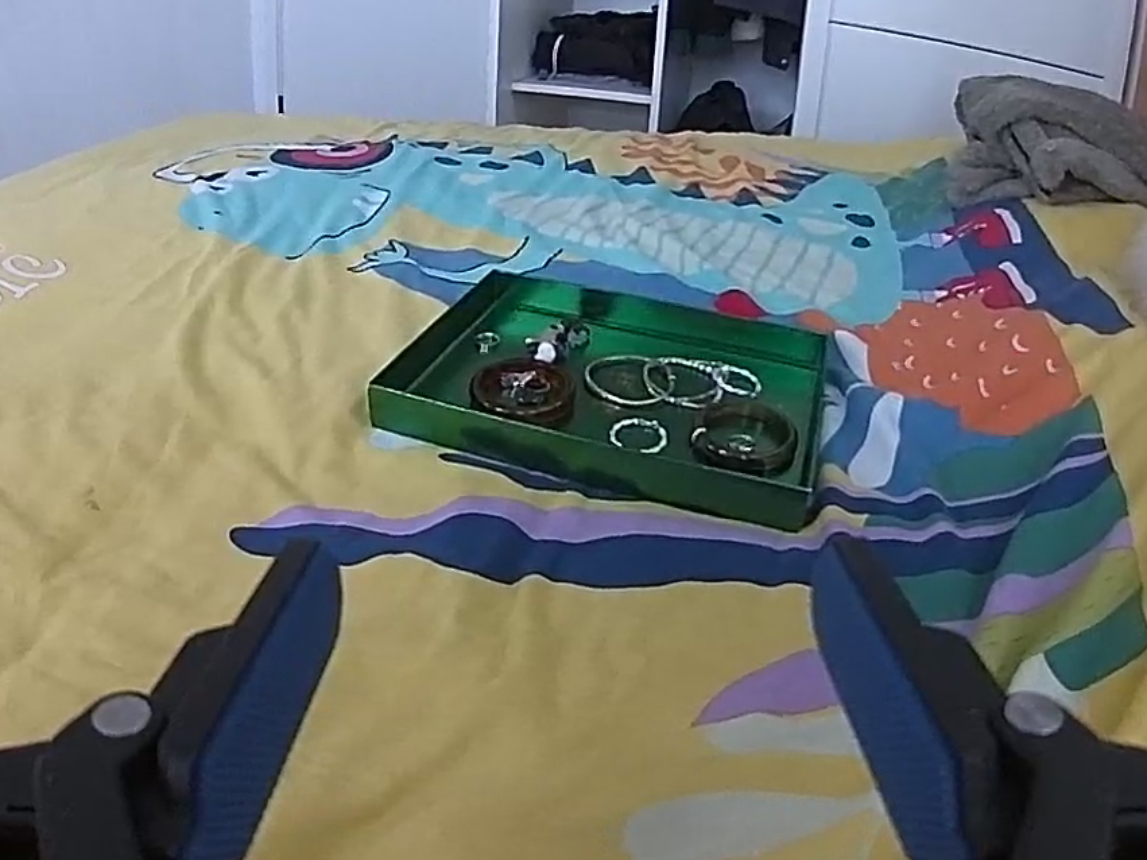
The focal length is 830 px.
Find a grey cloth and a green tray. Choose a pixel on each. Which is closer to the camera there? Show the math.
Grey cloth: at (1034, 138), depth ≈ 87.9 cm
Green tray: at (413, 413), depth ≈ 54.9 cm
Compare the depths: 54.9 < 87.9
Closer to the camera: green tray
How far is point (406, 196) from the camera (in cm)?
101.7
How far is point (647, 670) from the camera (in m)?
0.39
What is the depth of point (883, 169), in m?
1.26
